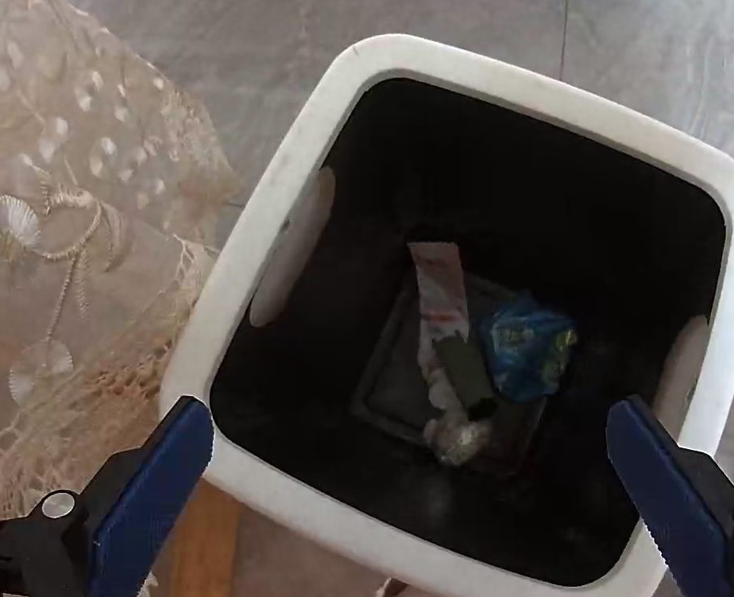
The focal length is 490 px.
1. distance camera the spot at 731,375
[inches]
5.6 in
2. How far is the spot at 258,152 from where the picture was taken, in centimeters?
53.7 cm
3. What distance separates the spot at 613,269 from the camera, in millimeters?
289 mm
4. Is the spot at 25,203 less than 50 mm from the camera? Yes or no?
no
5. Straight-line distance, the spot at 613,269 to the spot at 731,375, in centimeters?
15.6 cm
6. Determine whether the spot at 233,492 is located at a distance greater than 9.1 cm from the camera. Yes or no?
yes
